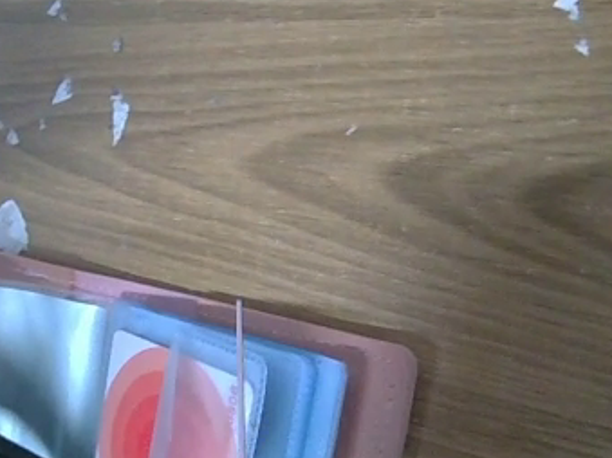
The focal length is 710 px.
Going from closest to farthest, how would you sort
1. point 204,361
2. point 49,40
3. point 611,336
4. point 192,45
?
point 611,336, point 204,361, point 192,45, point 49,40

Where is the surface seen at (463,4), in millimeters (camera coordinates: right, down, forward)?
(33, -47, 158)

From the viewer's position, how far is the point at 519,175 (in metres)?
0.149

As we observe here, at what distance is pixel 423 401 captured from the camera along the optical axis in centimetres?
15.3

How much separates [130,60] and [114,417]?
98mm

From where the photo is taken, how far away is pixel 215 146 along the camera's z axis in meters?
0.184

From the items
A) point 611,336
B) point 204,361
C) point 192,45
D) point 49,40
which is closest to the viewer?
point 611,336

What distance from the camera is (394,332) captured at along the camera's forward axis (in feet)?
0.518

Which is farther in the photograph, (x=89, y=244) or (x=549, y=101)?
(x=89, y=244)

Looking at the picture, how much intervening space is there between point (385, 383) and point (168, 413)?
52 mm

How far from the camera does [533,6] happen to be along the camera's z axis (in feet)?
0.497

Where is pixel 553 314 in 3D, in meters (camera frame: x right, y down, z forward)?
(0.049, 0.017, 0.144)

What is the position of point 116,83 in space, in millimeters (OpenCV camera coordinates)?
(-54, -41, 201)

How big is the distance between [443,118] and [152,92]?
8.1 centimetres

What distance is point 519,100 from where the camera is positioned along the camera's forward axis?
0.495 ft

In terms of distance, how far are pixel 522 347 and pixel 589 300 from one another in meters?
0.016

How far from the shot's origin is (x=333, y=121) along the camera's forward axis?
0.555ft

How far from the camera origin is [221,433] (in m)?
0.155

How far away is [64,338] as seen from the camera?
0.651 ft

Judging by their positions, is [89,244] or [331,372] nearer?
[331,372]

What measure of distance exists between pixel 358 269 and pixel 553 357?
1.78 inches

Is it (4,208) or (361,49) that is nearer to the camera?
(361,49)
